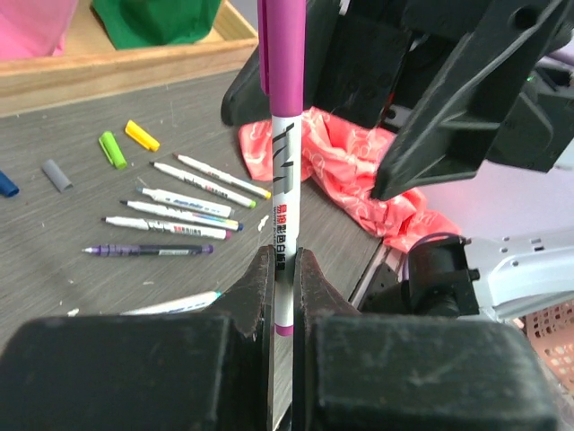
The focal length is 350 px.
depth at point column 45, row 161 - 322 millimetres
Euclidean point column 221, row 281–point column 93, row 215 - 137 millimetres
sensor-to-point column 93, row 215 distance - 320 millimetres
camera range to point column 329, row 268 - 478 millimetres
